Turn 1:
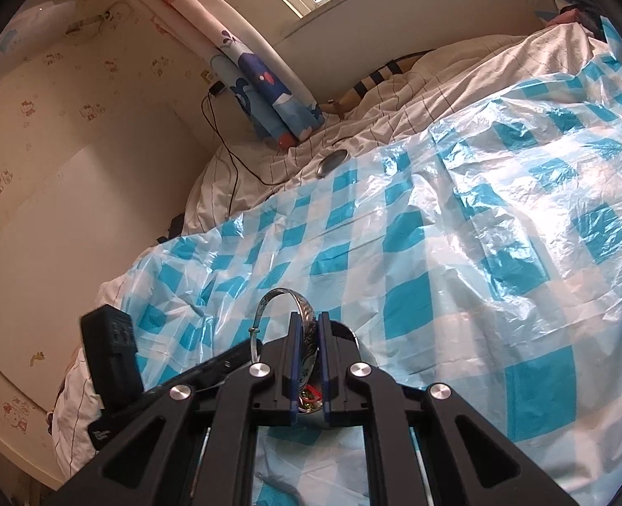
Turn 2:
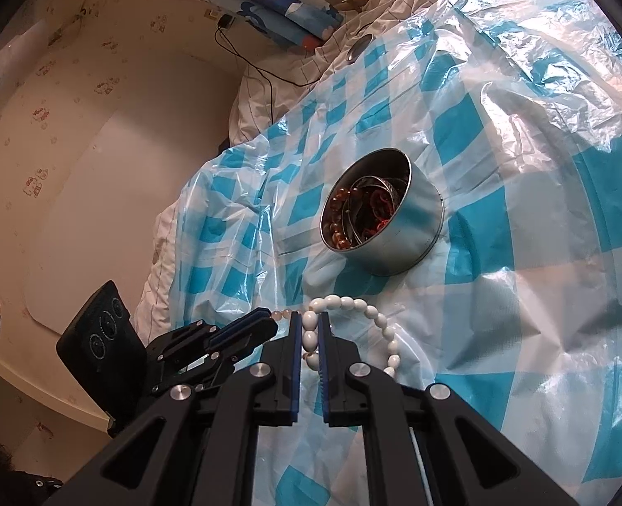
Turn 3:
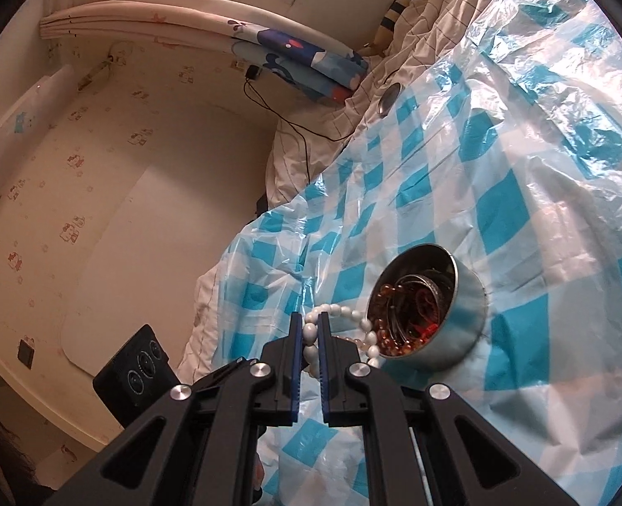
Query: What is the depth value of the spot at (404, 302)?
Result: ~21.1 cm.
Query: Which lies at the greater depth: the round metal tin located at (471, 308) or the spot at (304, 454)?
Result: The spot at (304, 454).
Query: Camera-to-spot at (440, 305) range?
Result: ~16.6 cm.
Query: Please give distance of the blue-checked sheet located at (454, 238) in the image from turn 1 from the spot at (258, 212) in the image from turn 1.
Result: ~52.2 cm.
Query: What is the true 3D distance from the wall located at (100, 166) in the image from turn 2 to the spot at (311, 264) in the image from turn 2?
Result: ~91.5 cm.
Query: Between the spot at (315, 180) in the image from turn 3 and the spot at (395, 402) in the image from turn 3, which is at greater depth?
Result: The spot at (315, 180) in the image from turn 3.
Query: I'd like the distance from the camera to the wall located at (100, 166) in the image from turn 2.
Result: ~65.6 cm.
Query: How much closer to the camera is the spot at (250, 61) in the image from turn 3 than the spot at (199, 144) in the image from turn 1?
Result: 41.6 cm.
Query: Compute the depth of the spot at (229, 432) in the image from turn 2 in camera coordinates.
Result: ~5.0 cm.
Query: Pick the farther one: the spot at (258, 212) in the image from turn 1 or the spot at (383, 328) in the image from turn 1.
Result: The spot at (258, 212) in the image from turn 1.
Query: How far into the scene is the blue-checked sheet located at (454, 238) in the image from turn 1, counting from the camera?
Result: ~24.0 cm.
